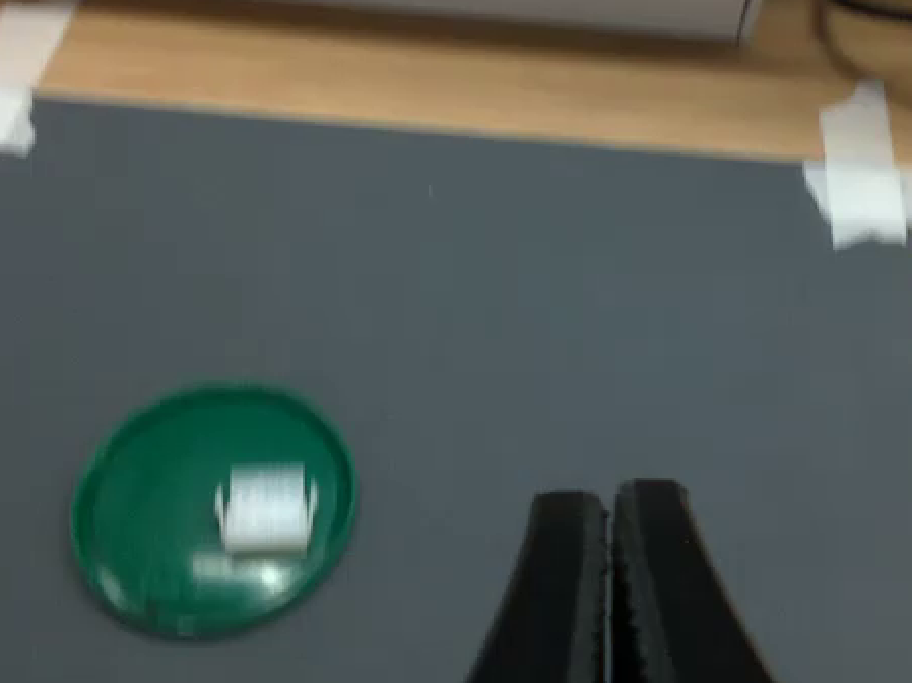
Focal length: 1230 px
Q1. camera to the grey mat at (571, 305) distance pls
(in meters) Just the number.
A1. 0.459

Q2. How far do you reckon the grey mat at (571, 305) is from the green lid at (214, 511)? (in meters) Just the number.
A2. 0.145

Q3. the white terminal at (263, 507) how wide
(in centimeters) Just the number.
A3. 3.1

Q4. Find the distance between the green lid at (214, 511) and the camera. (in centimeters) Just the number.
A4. 39.6

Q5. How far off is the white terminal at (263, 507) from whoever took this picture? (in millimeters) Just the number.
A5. 394

